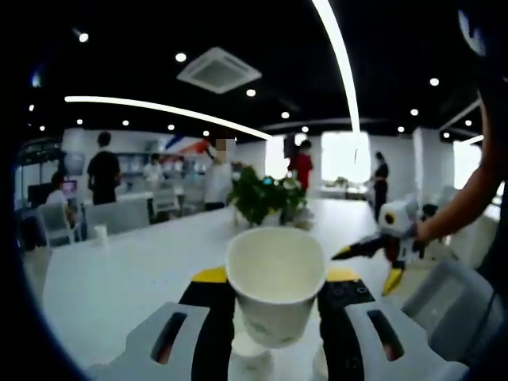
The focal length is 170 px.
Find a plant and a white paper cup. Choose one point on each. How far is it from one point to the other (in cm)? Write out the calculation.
Plant: at (266, 197), depth ~ 75.0 cm
White paper cup: at (275, 282), depth ~ 10.7 cm
Difference across the image ~ 5.6 cm
Depth difference = 75.0 - 10.7 = 64.3 cm
Distance = sqrt(difference across the image**2 + depth difference**2) = sqrt(5.6**2 + 64.3**2) = 64.5 cm
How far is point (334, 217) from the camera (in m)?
1.089
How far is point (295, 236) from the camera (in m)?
0.113
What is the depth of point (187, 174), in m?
3.816
